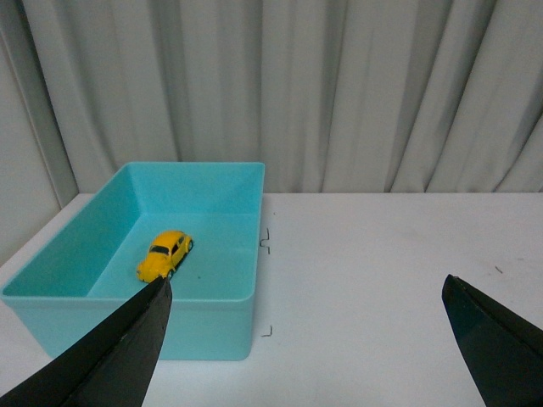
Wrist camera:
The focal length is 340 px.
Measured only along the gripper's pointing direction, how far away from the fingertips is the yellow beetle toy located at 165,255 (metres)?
0.282 m from the fingertips.

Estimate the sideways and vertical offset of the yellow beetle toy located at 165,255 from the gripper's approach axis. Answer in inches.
It's 5.9 in left and 8.3 in down.

